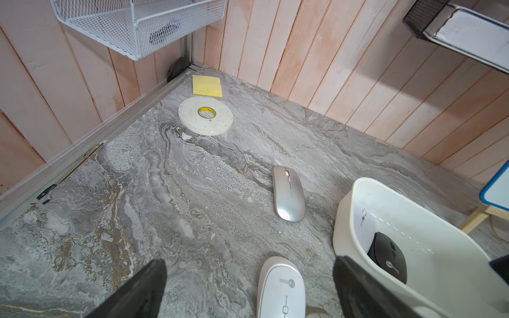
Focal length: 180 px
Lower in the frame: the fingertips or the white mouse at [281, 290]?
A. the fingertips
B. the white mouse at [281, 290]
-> B
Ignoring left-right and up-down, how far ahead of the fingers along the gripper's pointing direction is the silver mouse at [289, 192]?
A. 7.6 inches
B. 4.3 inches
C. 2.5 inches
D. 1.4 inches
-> A
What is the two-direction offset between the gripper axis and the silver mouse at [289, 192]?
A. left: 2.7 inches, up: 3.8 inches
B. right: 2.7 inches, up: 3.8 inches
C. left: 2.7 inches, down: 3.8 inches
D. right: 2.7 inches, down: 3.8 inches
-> D
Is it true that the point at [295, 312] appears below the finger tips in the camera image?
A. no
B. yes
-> B
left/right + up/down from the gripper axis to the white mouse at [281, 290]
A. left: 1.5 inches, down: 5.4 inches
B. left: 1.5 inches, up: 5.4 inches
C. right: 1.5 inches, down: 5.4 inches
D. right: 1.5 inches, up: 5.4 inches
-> C
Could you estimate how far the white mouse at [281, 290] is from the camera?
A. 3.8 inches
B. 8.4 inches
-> B
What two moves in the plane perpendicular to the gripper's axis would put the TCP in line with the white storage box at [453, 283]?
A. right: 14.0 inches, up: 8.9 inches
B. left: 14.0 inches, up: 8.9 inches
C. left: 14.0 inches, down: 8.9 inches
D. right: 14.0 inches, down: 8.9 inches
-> D
